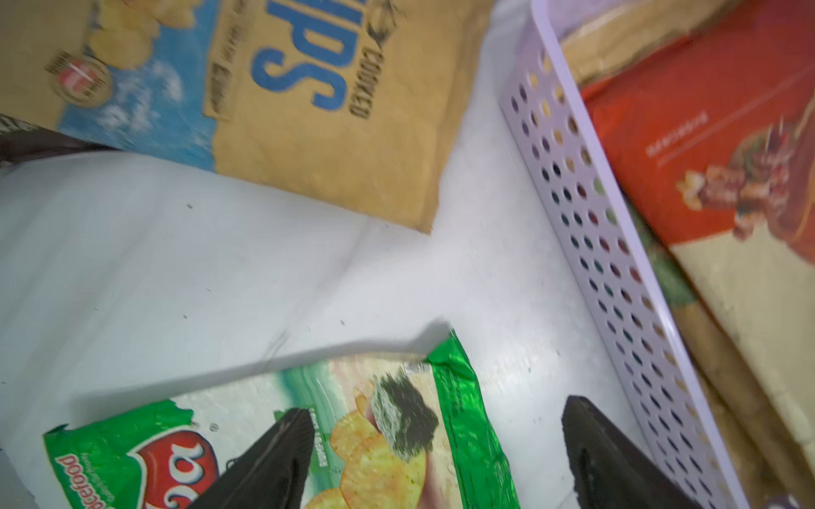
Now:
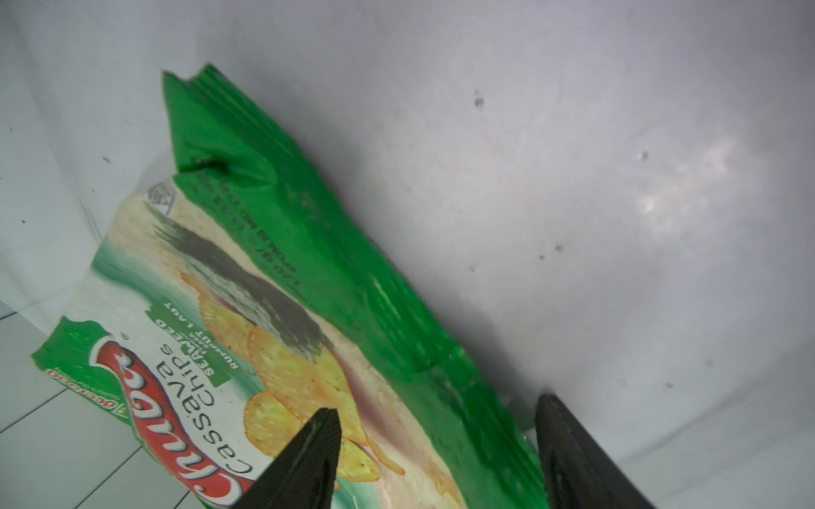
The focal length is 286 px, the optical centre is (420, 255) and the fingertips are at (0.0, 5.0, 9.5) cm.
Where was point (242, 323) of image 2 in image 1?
[369, 431]
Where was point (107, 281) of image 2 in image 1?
[277, 385]
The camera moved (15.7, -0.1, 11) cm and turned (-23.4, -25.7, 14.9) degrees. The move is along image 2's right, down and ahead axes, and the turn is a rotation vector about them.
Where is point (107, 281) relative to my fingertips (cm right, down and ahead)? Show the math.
Same point in image 1: (277, 385)
Lens distortion: small
Without the rotation = (277, 385) rotated by (23.4, 25.7, -14.9) degrees = (439, 265)
Parallax in x = 439 - 107 = 332 px
Pixels from centre = 439 - 420 = 19 px
Depth = (focal length · move right - pixels from centre · move ahead) / parallax = (286 · 15.7 - 19 · 11) / 332 = (4490.2 - 209) / 332 = 4281.2 / 332 = 12.9 cm
Right of the camera = (x - centre x) · depth / focal length = (107 - 420) · 12.9 / 286 = -14.1 cm
Down from the camera = (y - centre y) · depth / focal length = (281 - 255) · 12.9 / 286 = 1.2 cm
From the fingertips = (right, down, depth) - fingertips = (-14.1, 1.2, 12.9) - (0.0, 5.0, 9.5) = (-14.1, -3.8, 3.4) cm
Between the fingers? no
